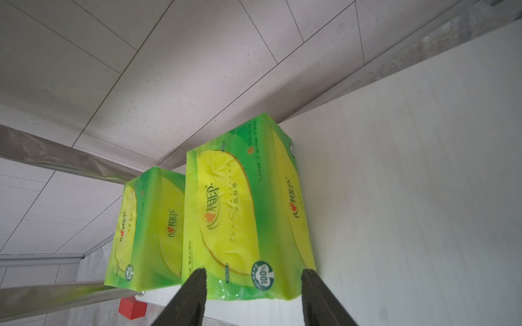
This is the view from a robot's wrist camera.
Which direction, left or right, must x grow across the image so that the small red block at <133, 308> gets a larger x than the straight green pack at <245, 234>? Left.
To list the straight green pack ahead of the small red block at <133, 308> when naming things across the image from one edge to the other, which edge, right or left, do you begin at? Right.
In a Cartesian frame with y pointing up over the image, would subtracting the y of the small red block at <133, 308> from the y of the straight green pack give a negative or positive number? Positive.
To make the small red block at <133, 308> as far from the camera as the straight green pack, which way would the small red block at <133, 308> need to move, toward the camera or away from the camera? Toward the camera.
